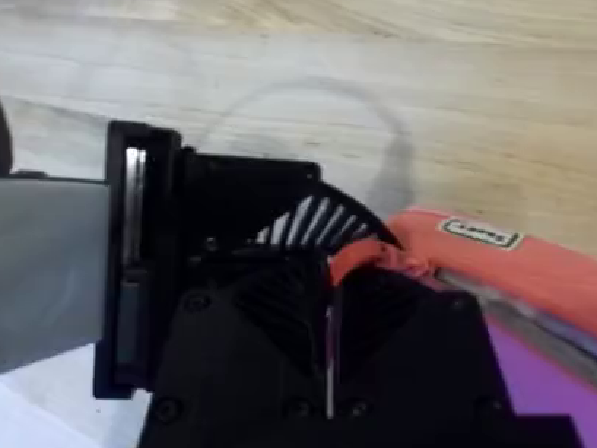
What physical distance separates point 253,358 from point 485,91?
247 mm

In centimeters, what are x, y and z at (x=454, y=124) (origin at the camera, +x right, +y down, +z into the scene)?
(9.4, -6.0, 31.5)

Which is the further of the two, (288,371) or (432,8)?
(432,8)

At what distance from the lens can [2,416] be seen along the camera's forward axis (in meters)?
0.416

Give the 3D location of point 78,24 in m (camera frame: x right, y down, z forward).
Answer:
(-0.203, -0.185, 0.501)

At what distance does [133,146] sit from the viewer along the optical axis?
19.2cm

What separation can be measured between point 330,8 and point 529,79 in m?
0.151

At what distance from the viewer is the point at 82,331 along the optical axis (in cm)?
18.3

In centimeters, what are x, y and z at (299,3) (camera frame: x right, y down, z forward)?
(0.1, -16.2, 39.1)

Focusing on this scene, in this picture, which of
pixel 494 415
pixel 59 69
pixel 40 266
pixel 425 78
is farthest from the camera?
pixel 59 69

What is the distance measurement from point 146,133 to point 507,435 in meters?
0.149

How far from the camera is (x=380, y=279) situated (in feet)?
0.534

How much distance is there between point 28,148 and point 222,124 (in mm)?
205

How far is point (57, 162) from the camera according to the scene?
0.464 m

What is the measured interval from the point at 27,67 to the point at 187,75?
7.73 inches

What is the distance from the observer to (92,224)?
18.4cm

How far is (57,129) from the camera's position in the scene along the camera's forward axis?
47.5 centimetres

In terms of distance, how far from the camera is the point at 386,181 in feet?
1.066

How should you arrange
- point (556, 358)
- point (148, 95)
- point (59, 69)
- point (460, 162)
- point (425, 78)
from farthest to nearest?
point (59, 69)
point (148, 95)
point (425, 78)
point (460, 162)
point (556, 358)

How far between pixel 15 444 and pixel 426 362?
0.389m

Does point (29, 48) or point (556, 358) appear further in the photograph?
point (29, 48)

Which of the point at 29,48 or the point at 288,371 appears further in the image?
the point at 29,48

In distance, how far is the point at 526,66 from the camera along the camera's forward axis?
304mm
